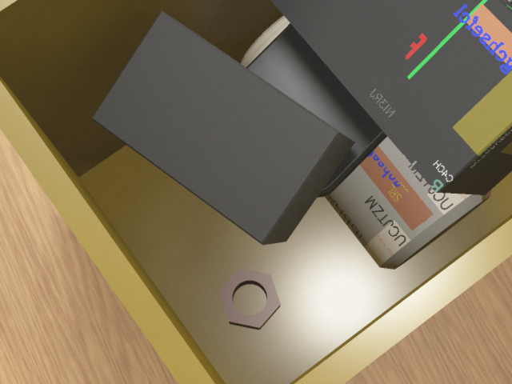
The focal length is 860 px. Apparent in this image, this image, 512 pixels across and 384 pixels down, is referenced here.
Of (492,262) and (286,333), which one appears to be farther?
(286,333)

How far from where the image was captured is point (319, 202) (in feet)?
1.76

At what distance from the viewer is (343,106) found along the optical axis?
40.5 cm

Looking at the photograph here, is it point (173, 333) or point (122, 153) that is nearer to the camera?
point (173, 333)

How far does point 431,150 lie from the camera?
35.5cm

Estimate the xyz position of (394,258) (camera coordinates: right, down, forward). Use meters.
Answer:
(0.076, 0.036, 0.471)

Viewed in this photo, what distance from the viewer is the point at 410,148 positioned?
1.181 ft

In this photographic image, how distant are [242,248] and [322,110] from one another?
5.88 inches

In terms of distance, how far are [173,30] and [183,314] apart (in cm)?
21.1

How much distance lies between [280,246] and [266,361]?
7.0cm

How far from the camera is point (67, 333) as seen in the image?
20.50 inches

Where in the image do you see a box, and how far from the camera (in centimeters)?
[222, 131], 35.9 centimeters

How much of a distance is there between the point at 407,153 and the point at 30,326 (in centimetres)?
27.5

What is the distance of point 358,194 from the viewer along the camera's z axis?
471mm

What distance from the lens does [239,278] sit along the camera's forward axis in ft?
1.67

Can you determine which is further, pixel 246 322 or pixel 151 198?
pixel 151 198

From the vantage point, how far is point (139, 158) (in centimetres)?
54.4

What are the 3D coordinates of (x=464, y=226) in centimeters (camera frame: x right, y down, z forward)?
(12.9, 2.2, 53.4)
